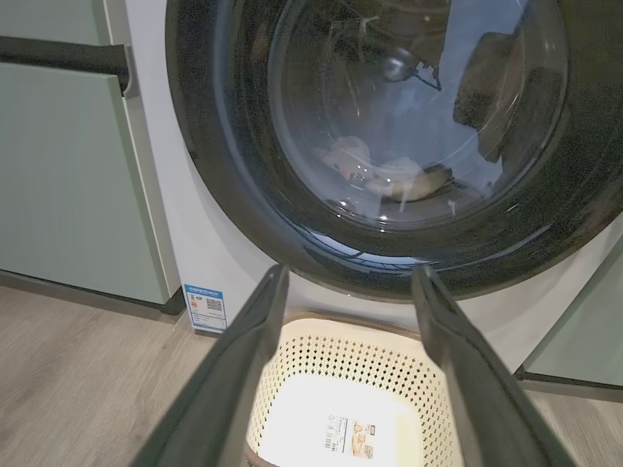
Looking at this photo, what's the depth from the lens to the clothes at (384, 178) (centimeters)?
Roughly 37.1 centimeters from the viewpoint.

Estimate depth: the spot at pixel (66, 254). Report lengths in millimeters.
Close to 554 millimeters.

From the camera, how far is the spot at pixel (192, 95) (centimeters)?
Estimated at 30.9 centimeters.

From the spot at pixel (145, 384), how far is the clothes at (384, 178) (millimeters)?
Approximately 533 millimeters.

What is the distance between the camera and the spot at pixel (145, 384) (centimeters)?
57.3 centimeters or so.

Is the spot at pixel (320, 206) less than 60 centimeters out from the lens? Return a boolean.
True

